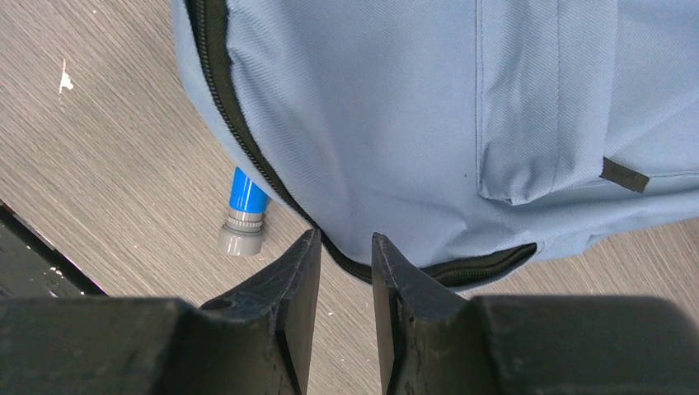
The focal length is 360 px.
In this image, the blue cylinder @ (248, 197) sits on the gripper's left.
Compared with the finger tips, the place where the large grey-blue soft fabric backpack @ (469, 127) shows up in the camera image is higher.
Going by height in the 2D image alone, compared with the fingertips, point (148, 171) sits higher.
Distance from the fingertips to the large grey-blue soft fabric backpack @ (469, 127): 104 millimeters.
